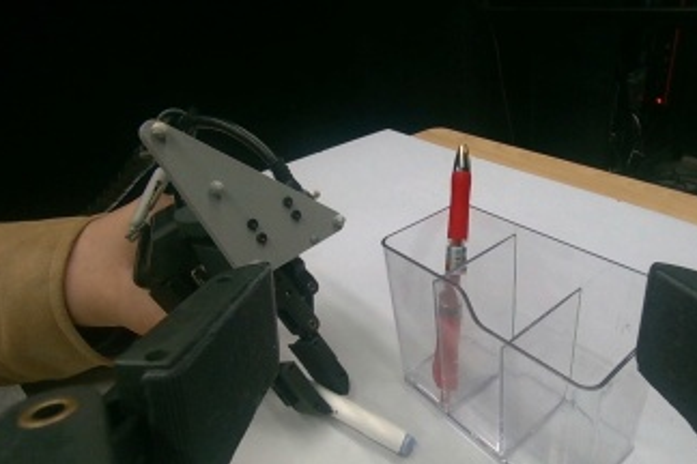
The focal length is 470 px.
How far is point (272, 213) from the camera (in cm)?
20.7
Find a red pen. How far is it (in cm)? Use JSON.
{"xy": [444, 368], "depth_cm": 24.5}
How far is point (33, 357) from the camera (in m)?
0.267
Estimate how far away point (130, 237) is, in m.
0.221
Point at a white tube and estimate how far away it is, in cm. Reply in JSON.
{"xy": [366, 422], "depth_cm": 25.8}
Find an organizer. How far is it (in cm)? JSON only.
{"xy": [569, 383], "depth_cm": 17.4}
